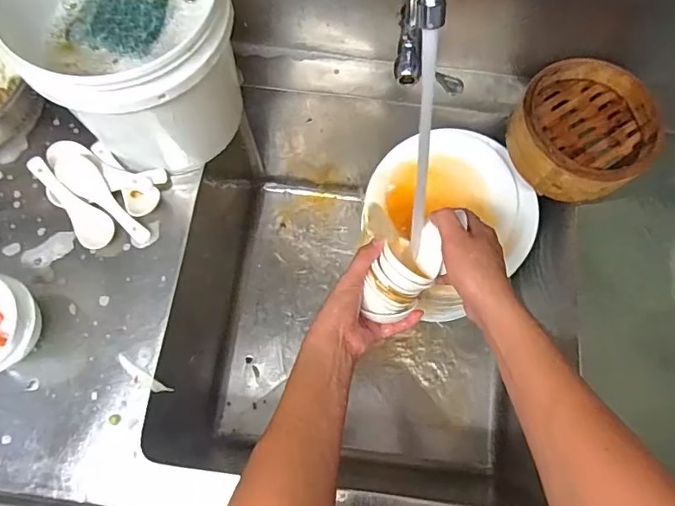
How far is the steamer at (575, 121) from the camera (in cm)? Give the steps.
Edges: (505, 132), (663, 132)
Actual size across the view ≈ 19.6 cm
Size in pixels = 663 − 505 = 158 px
Focal length ≈ 480 px
Distance = focal length × actual size ÷ size in pixels = 480 × 19.6 ÷ 158 = 59.5 cm
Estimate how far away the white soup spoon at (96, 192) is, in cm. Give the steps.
Edges: (54, 143), (146, 245)
Actual size across the view ≈ 17.0 cm
Size in pixels = √((146 − 54)² + (245 − 143)²) = 137 px
Distance = focal length × actual size ÷ size in pixels = 480 × 17.0 ÷ 137 = 59.6 cm
